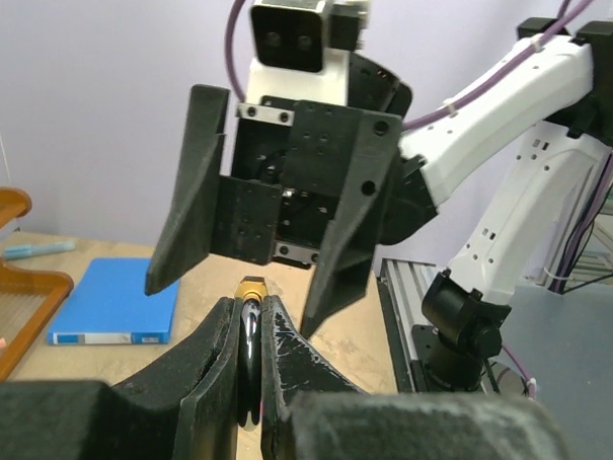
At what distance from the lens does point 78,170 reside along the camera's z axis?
2.559 ft

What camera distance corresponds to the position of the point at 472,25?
2.238ft

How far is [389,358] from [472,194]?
13.42 inches

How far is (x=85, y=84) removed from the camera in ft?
2.330

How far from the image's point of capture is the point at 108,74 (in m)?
0.702

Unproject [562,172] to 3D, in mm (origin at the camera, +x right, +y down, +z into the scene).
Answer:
(248, -56, 440)

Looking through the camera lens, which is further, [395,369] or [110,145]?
[110,145]

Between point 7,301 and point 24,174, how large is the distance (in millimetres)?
283

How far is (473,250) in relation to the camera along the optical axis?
50.3 cm

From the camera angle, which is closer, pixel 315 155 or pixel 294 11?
pixel 294 11

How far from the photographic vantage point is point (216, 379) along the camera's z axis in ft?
0.244

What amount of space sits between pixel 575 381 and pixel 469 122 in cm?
43.2

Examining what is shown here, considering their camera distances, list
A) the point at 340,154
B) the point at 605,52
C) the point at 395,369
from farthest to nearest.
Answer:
the point at 395,369
the point at 605,52
the point at 340,154

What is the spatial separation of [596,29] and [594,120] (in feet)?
0.257

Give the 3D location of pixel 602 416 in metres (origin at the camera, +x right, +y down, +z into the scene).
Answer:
(0.361, 0.229, 0.554)

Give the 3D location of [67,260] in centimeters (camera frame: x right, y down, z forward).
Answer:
(-42.6, 5.5, 74.3)

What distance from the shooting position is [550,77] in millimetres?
382

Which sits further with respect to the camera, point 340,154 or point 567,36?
point 567,36

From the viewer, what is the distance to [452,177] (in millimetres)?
376

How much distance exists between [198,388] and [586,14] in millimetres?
858

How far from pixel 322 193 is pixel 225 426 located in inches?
7.39

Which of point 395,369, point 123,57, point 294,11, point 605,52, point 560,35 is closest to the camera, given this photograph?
point 294,11

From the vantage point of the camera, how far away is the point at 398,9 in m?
0.670
